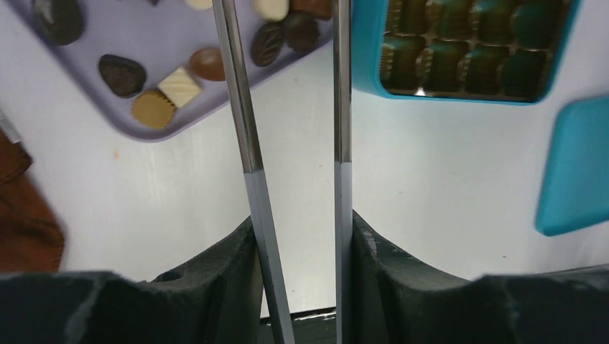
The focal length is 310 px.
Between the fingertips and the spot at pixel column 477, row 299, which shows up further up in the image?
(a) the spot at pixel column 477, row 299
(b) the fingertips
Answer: b
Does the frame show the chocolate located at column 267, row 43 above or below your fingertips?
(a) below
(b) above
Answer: b
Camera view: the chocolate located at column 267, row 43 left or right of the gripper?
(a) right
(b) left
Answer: b
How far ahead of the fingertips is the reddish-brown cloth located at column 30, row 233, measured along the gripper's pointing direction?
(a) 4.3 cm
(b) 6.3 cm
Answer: a
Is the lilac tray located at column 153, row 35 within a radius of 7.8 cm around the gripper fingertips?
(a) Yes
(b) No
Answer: b
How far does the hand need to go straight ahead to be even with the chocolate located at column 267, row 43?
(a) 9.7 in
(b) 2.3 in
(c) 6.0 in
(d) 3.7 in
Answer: c
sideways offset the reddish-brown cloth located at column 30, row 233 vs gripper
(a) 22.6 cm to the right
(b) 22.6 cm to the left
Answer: b
